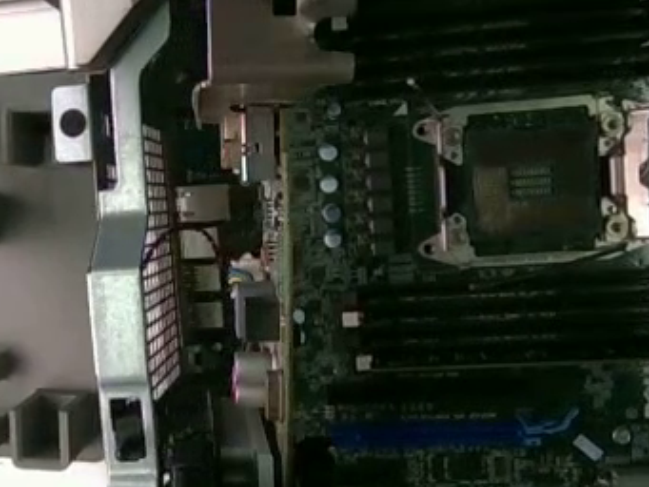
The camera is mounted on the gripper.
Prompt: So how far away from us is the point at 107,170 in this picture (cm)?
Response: 23.2 centimeters.

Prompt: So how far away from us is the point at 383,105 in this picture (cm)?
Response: 36.1 centimeters.

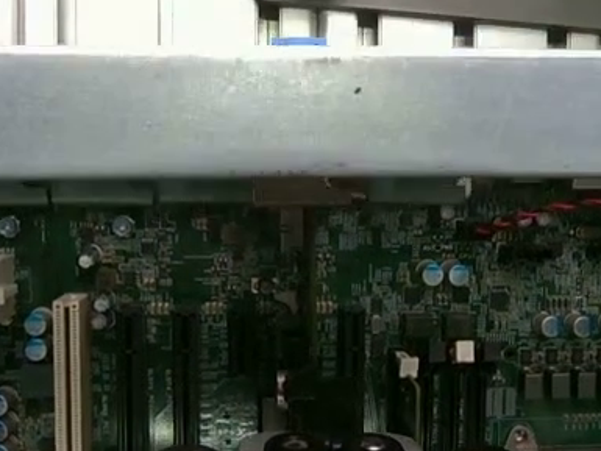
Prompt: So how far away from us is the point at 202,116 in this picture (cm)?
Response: 7.7 centimeters.

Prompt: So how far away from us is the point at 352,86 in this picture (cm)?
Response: 7.8 centimeters.

